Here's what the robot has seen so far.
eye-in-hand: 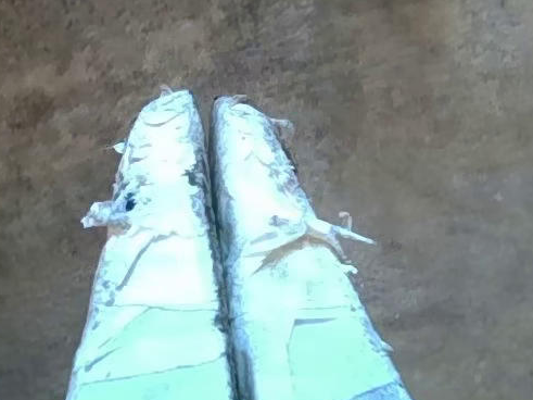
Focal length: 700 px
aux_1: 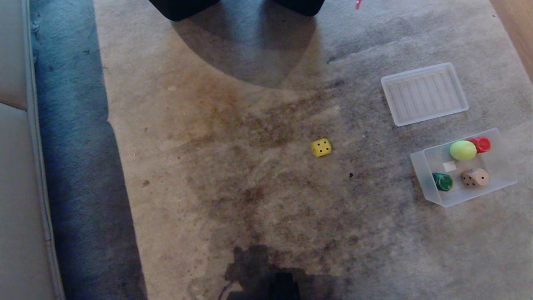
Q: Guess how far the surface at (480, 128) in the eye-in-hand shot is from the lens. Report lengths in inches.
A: 22.6 inches from the camera.
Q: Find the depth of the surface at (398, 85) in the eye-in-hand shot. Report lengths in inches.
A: The depth is 22.0 inches.
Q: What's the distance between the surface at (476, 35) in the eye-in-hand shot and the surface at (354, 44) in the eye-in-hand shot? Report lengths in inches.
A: I'd say 3.7 inches.
